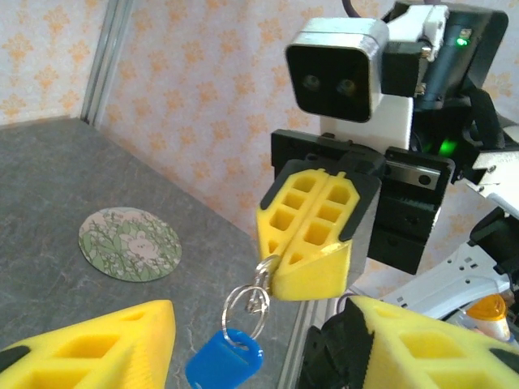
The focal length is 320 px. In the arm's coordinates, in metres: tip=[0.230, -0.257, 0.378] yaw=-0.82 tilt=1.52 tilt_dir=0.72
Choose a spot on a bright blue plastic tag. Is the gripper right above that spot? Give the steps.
Bright blue plastic tag: pixel (225, 362)
Where the gripper would land: (202, 385)
Offset right in the picture ~ 0.005 m
Offset up in the picture ~ 0.007 m
Picture right, in the arm's axes = (cos(yaw), sin(yaw)) = (cos(-0.82), sin(-0.82)) = (0.682, -0.731)
Picture up, in the arm's axes = (-sin(yaw), cos(yaw)) = (0.731, 0.682)
Move = offset right * picture right + offset up * picture up = 0.005 * (0.682, -0.731) + 0.007 * (0.731, 0.682) = (0.009, 0.001) m
Target = tip + move = (0.230, -0.257) + (0.009, 0.001) = (0.239, -0.256) m
Length of the move = sqrt(0.009**2 + 0.001**2) = 0.009 m
Lined up (within 0.02 m)? 0.009 < 0.02, so yes
